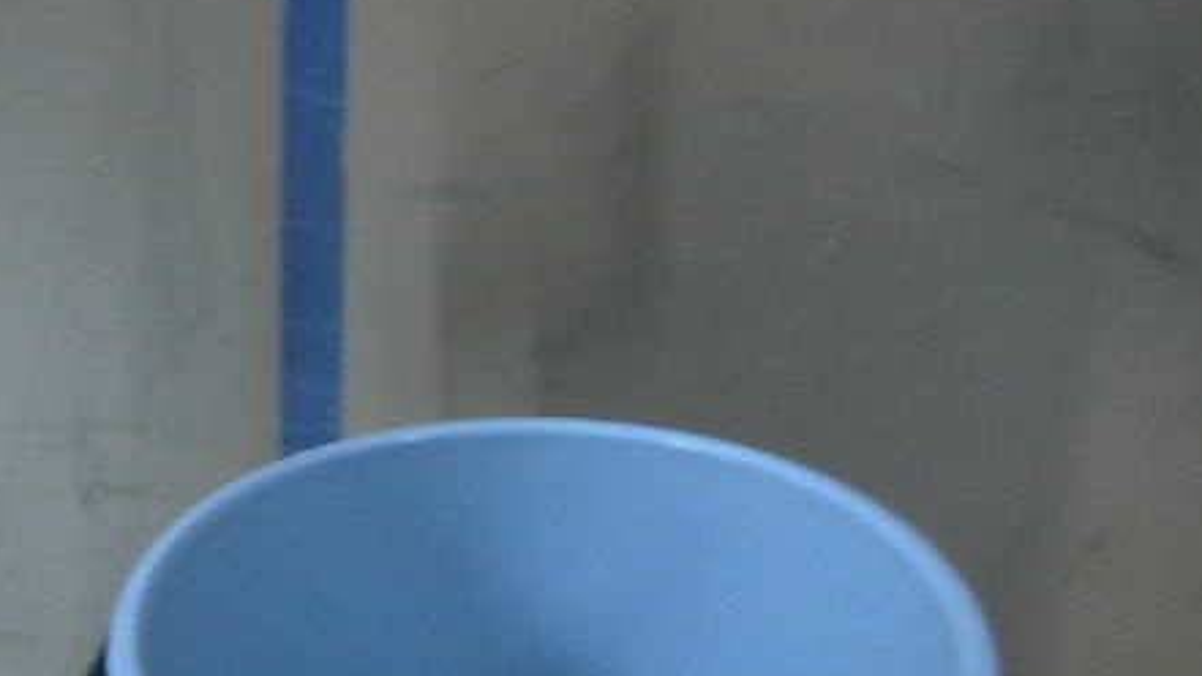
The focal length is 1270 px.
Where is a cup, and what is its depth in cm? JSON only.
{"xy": [508, 625], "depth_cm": 15.3}
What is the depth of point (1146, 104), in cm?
19.1
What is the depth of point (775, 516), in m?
0.144
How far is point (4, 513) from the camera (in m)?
0.205
